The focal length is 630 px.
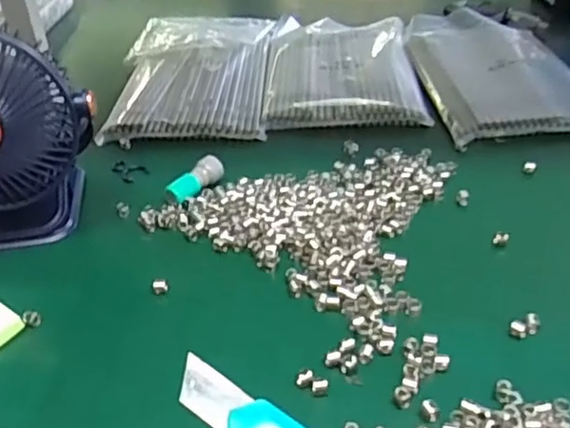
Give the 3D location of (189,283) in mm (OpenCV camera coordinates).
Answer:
(-76, 56, 502)

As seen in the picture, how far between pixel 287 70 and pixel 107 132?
0.247m

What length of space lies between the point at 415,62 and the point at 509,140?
20.2cm

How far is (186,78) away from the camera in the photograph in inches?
30.54

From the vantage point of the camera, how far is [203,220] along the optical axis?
55.5 cm

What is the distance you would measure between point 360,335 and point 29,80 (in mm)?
333

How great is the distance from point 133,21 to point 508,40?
0.642 meters

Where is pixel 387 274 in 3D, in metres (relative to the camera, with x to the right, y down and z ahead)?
(0.079, 0.047, 0.485)

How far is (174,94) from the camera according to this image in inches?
29.23

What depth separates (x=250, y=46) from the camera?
0.868m

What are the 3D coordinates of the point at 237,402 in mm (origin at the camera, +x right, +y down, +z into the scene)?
(-18, 72, 241)

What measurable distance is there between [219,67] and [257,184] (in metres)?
0.267

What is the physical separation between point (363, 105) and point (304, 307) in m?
0.316

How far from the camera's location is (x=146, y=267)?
0.519 m

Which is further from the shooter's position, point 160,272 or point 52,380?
point 160,272

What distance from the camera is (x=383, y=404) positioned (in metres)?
0.391

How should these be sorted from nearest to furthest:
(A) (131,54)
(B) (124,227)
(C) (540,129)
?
(B) (124,227)
(C) (540,129)
(A) (131,54)

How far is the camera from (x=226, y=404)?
0.239 metres

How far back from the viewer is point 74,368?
43.8 centimetres

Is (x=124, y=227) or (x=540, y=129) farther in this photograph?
(x=540, y=129)

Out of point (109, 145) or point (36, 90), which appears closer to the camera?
point (36, 90)

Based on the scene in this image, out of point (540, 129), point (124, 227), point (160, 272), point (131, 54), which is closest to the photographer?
point (160, 272)

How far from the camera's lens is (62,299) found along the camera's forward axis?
492 millimetres
